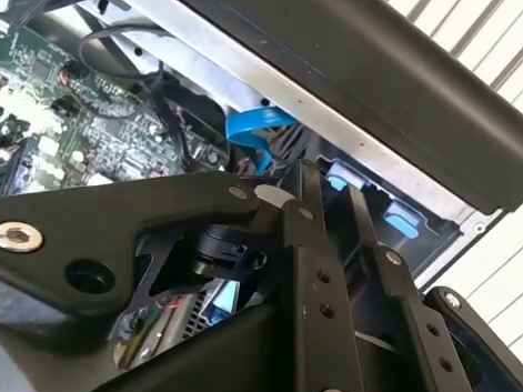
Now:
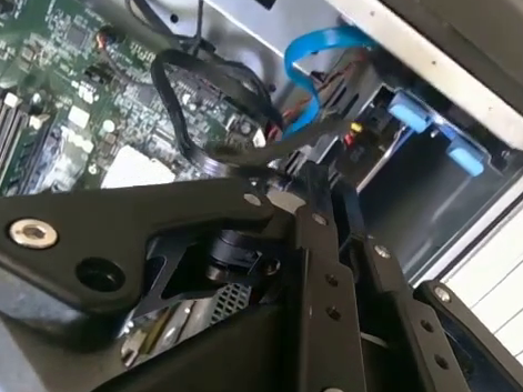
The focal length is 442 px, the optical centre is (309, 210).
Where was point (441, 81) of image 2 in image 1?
[370, 161]
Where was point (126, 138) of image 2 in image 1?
[96, 166]
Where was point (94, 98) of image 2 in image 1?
[63, 128]
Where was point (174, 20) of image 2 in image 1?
[138, 53]
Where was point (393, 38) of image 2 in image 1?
[321, 122]
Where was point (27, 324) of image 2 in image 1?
on the gripper
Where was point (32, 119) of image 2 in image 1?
[1, 152]
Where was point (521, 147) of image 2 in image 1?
[451, 217]
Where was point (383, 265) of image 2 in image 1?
on the gripper
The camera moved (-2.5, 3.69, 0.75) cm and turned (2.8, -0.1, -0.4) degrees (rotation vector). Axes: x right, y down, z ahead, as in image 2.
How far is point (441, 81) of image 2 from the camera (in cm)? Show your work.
Match in image 1: (370, 161)
Lens distortion: small
Without the rotation = (370, 161) rotated by (-2.8, 0.1, 0.4) degrees = (371, 183)
Shift in y = 183 - 81 = 102 px
Pixels from centre = 183 - 210 = -27 px
Depth = (focal length * move down - pixels from centre * move ahead) / shift = (442 * 3.69 - (-27) * 0.75) / 102 = (1630.98 - (-20.25)) / 102 = 1651.23 / 102 = 16.2 cm
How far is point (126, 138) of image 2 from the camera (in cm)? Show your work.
Match in image 1: (96, 166)
Lens distortion: small
Without the rotation = (96, 166) rotated by (-2.8, 0.1, 0.4) degrees = (98, 186)
Shift in y = 186 - 138 = 48 px
Pixels from centre = 186 - 210 = -24 px
Depth = (focal length * move down - pixels from centre * move ahead) / shift = (442 * 3.69 - (-24) * 0.75) / 48 = (1630.98 - (-18)) / 48 = 1648.98 / 48 = 34.4 cm
